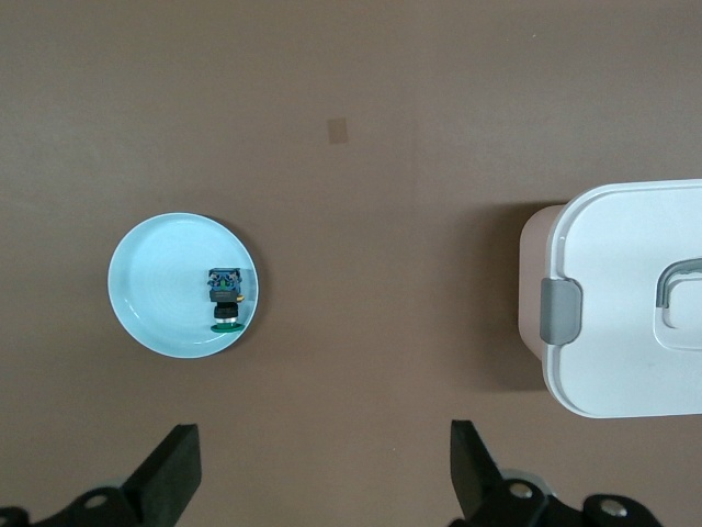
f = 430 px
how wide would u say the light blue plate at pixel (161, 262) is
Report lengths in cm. Approx. 18.3 centimeters.
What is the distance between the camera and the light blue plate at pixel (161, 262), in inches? Approx. 21.0 inches.
